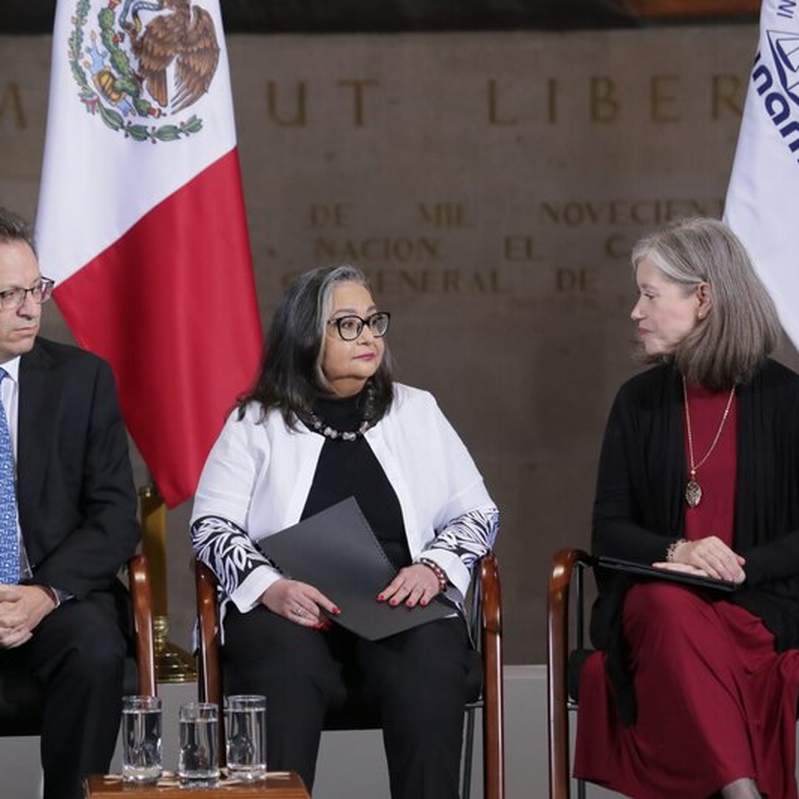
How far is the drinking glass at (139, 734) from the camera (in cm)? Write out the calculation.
Endpoints: (142, 696), (142, 785)
True span ≈ 16.4 cm
Span in pixels = 785 − 696 = 89 px
Focal length ≈ 4000 px
Distance from the camera = focal length × true span ÷ span in pixels = 4000 × 16.4 ÷ 89 = 737.1 cm
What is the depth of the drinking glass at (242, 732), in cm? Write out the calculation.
Endpoints: (245, 695), (245, 781)
True span ≈ 16.1 cm
Span in pixels = 781 − 695 = 86 px
Distance from the camera = focal length × true span ÷ span in pixels = 4000 × 16.1 ÷ 86 = 748.8 cm
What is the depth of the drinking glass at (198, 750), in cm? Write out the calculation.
Endpoints: (198, 702), (198, 788)
True span ≈ 15.7 cm
Span in pixels = 788 − 702 = 86 px
Distance from the camera = focal length × true span ÷ span in pixels = 4000 × 15.7 ÷ 86 = 730.2 cm
